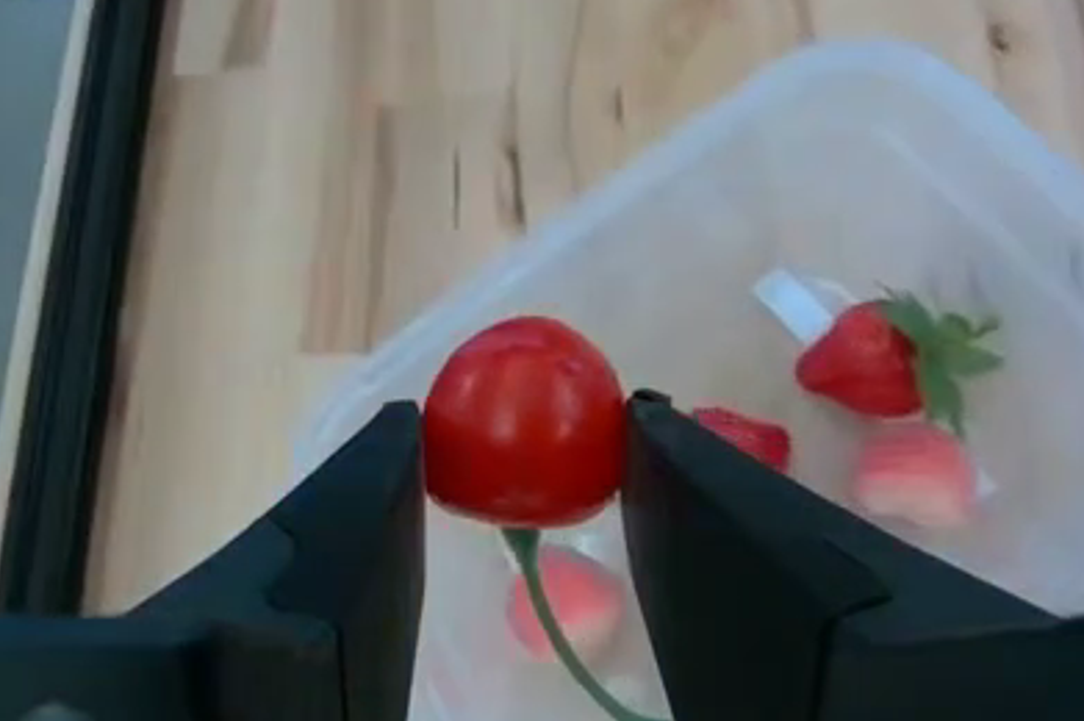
Sweeping the gripper from the image's left edge toward its right edge, which object does it meet first, the small strawberry near <916, 470> or the small red round fruit near <522, 417>?
=> the small red round fruit
If this photo were rotated 180 degrees, would the small strawberry near <916, 470> end up to the left or right of the small red round fruit near <522, 417>?
=> left
A robot must reject the incorrect claim about distance to the camera. Which does it reject: the small strawberry near <916, 470> is nearer or the small red round fruit near <522, 417> is nearer?
=> the small strawberry is nearer
If the gripper traveled in a straight line from the camera to each object, which trip would be shorter, the small strawberry near <916, 470> or the small red round fruit near <522, 417>?
=> the small red round fruit
